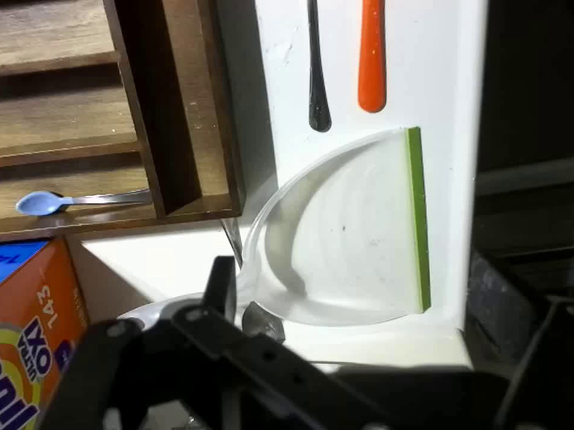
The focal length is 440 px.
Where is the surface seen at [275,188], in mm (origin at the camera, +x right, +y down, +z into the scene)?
(-12, -27, 437)

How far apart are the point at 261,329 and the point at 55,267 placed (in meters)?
0.228

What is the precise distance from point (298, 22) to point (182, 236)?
0.770ft

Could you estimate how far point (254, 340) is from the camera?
0.096m

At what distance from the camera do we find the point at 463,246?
46.3 cm

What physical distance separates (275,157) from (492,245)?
4.069 ft

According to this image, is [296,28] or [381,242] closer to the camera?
[296,28]

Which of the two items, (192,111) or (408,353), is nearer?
(192,111)

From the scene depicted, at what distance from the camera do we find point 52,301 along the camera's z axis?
419 mm

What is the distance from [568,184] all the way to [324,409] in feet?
5.154

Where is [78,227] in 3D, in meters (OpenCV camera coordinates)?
(-0.195, 0.011, 0.403)

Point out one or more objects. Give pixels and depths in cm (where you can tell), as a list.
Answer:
- clear dustpan (348,226)
- light blue spoon (40,203): 42.0 cm

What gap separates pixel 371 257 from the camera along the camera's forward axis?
0.467 m

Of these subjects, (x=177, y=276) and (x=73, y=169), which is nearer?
(x=73, y=169)

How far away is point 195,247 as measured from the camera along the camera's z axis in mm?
459

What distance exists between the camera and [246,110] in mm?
407

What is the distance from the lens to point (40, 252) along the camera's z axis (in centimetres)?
40.8

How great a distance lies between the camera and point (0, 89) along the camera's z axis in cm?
38.7
